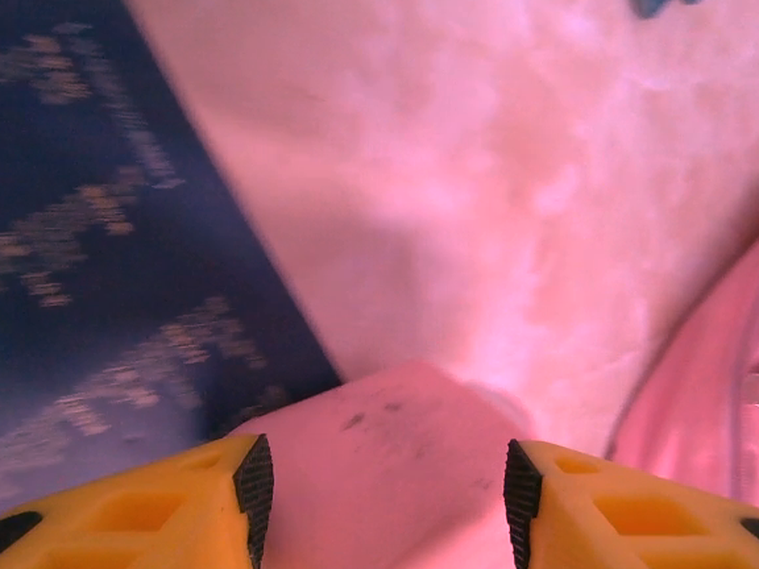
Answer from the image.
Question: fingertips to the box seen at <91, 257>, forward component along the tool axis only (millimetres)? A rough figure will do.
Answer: 22

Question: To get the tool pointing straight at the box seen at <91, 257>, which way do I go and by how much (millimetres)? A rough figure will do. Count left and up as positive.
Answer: [59, 31]

